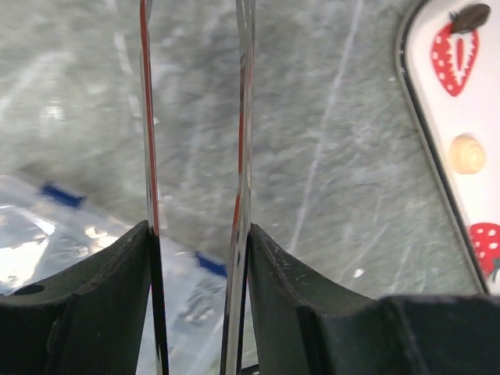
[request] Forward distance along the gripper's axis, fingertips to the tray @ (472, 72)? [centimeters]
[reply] 18.3 cm
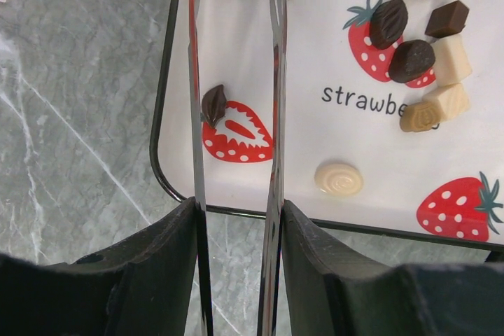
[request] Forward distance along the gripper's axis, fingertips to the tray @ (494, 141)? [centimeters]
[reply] 10.7 cm
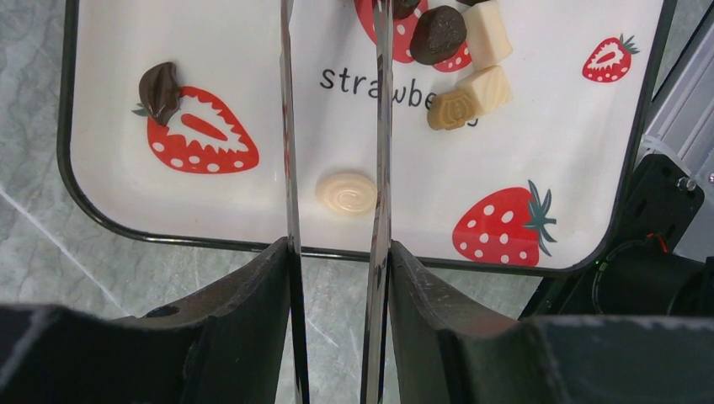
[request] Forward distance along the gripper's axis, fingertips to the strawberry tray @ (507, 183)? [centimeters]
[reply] 9.2 cm
